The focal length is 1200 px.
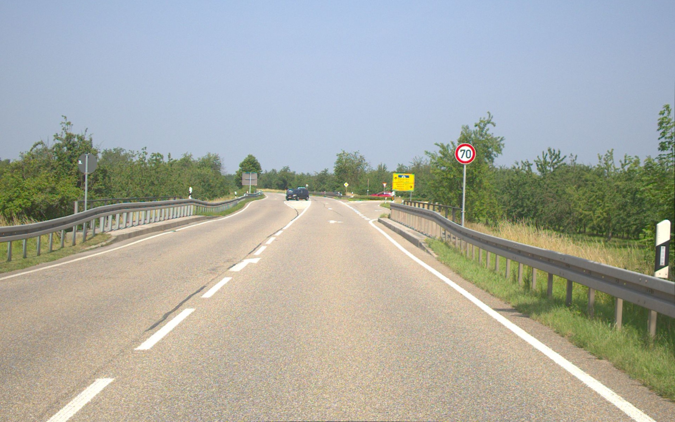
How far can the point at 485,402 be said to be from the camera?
28.9 ft

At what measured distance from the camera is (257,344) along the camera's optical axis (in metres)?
12.1

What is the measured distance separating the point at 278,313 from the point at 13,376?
5798mm

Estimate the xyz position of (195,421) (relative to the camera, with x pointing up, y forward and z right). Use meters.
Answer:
(-1.42, 8.05, -0.93)

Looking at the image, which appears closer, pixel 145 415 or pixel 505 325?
pixel 145 415

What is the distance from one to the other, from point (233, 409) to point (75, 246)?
22455 mm

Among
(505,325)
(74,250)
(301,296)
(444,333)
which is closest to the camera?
(444,333)

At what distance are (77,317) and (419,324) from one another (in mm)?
4044

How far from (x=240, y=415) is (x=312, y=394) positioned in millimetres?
963

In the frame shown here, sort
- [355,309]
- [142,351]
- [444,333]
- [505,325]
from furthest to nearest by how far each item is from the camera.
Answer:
[355,309]
[505,325]
[444,333]
[142,351]

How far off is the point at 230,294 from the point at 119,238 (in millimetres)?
16447

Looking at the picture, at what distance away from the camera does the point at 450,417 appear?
26.9 ft

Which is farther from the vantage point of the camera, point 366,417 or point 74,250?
point 74,250

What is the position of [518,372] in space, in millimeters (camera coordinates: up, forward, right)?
(-1421, 10363, 1577)

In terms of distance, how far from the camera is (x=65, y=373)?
32.5 ft

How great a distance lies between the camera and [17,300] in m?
16.3

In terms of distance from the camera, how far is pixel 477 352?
11.7 m

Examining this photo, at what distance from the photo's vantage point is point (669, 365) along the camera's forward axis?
994cm

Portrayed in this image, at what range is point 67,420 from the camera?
7.93 metres

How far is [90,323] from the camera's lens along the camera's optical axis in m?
13.7

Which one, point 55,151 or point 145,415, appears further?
point 55,151

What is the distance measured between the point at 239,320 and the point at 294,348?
8.35ft

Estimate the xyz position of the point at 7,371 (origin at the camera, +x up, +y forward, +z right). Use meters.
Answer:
(-1.37, 10.11, -2.75)
